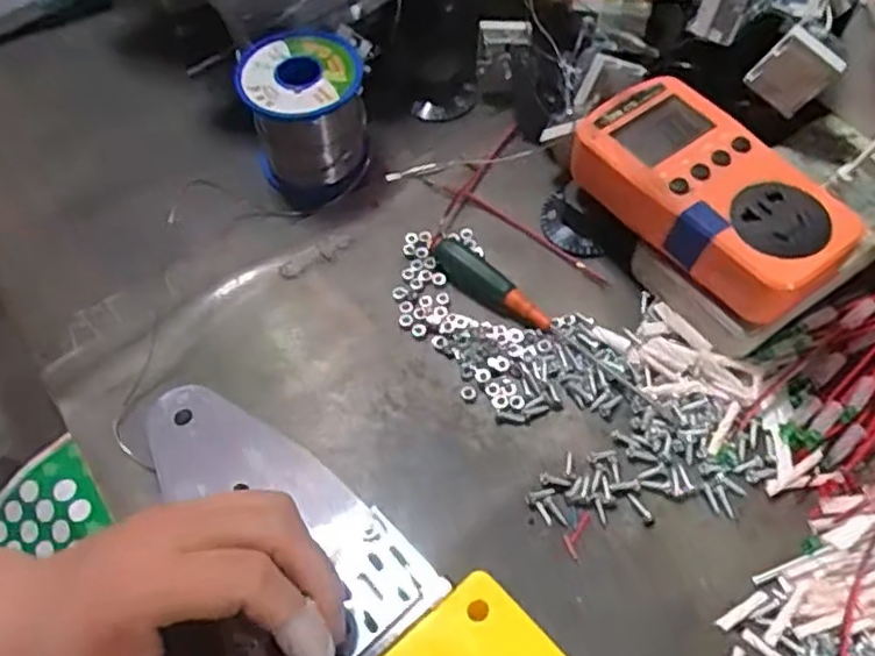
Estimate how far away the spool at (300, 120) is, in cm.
41.4
